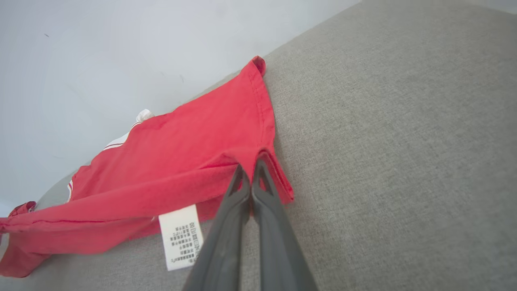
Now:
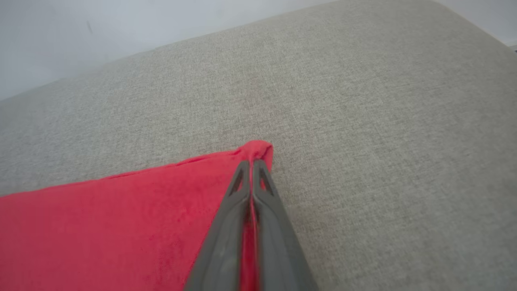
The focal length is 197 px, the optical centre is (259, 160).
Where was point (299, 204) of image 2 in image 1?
[291, 114]
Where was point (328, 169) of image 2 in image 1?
[307, 98]
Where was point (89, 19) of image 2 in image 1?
[183, 75]
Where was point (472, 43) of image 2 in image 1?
[414, 13]
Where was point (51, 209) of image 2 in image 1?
[182, 146]
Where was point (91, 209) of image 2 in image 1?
[201, 140]
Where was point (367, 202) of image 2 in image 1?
[324, 104]
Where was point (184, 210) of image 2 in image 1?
[240, 128]
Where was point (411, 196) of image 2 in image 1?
[347, 96]
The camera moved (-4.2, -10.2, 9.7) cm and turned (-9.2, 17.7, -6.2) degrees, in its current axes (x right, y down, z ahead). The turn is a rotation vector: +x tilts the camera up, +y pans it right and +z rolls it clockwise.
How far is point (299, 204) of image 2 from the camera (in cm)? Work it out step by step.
In image 1: (291, 114)
Lens distortion: small
Without the rotation = (291, 114) rotated by (9.2, -17.7, 6.2) degrees = (237, 80)
Shift in y = 80 − 204 = -124 px
Pixels from centre = 80 − 160 = -80 px
Depth = (focal length × move down − pixels from centre × move ahead) / shift = (197 × (-10.2) − (-80) × 9.7) / (-124) = (-2009.4 − (-776)) / (-124) = -1233.4 / (-124) = 9.9 cm
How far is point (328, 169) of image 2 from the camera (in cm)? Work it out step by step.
In image 1: (307, 98)
Lens distortion: small
Without the rotation = (307, 98) rotated by (9.2, -17.7, 6.2) degrees = (255, 66)
Shift in y = 66 − 169 = -103 px
Pixels from centre = 66 − 160 = -94 px
Depth = (focal length × move down − pixels from centre × move ahead) / shift = (197 × (-10.2) − (-94) × 9.7) / (-103) = (-2009.4 − (-911.8)) / (-103) = -1097.6 / (-103) = 10.7 cm
